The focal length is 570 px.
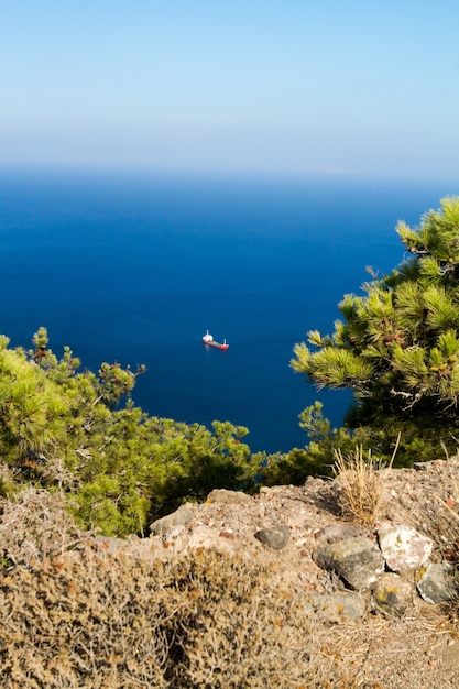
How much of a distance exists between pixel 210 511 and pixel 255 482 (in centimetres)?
362

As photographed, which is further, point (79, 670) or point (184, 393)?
point (184, 393)

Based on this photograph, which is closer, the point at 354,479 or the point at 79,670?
the point at 79,670

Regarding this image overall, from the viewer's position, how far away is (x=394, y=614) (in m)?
3.21

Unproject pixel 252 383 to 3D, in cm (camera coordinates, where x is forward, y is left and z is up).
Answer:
(6066, -245, -415)

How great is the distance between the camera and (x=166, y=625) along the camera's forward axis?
7.54 ft

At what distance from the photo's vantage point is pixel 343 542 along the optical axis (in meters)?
3.44

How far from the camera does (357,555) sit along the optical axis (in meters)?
3.34

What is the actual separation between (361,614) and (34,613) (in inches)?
71.3

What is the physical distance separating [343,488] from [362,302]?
1.89 meters

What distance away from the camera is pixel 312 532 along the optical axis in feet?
12.0

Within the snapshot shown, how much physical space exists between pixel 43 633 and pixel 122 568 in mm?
366

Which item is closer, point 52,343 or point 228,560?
point 228,560

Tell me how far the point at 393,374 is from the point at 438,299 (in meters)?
0.73

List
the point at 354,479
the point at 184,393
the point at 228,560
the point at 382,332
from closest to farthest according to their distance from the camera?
the point at 228,560, the point at 354,479, the point at 382,332, the point at 184,393

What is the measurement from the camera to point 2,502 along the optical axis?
303 cm

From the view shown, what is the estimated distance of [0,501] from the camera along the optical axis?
3.06m

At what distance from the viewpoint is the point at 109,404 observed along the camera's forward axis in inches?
286

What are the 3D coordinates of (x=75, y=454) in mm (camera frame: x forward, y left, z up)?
(5531, 1492, -1061)

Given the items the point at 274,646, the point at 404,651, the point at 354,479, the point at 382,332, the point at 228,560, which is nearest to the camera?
the point at 274,646

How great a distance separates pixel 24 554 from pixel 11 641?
0.61 m

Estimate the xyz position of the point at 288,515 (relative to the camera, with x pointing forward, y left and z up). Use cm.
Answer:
(387, -40, -116)

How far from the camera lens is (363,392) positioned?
16.9 ft
